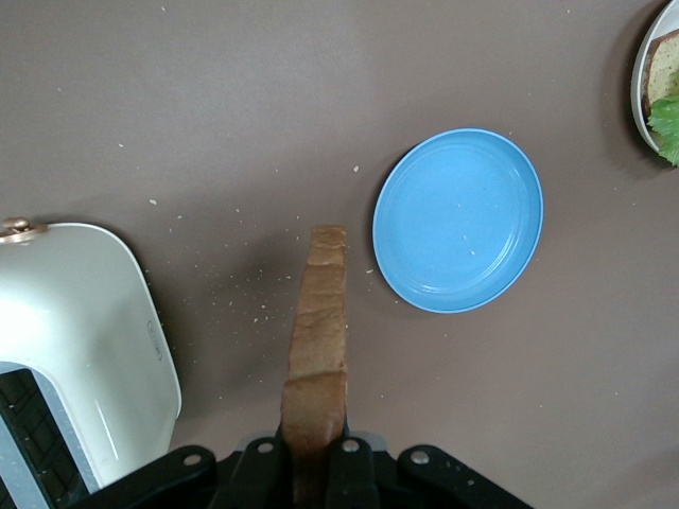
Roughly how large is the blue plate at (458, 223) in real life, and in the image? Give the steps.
Physical size ≈ 19.4 cm
Edge pixels: (458, 129), (458, 311)
Apparent size = 311 - 129 = 182 px
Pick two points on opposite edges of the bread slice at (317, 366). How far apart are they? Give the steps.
Physical size ≈ 1.8 cm
Edge pixels: (289, 366), (345, 367)
Apparent size = √((345 - 289)² + (367 - 366)²) = 56 px
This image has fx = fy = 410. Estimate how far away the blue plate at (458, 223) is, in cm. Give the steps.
Depth = focal length · physical size / apparent size = 410 · 19.4 / 182 = 43.7 cm
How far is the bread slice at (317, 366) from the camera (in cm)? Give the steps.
Depth = focal length · physical size / apparent size = 410 · 1.8 / 56 = 13.2 cm
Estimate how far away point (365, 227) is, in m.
0.435
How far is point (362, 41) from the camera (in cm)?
38.5
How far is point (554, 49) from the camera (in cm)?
42.2
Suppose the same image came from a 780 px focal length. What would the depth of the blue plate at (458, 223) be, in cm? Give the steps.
Depth = focal length · physical size / apparent size = 780 · 19.4 / 182 = 83.1 cm
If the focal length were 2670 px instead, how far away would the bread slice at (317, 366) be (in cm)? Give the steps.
Depth = focal length · physical size / apparent size = 2670 · 1.8 / 56 = 85.8 cm
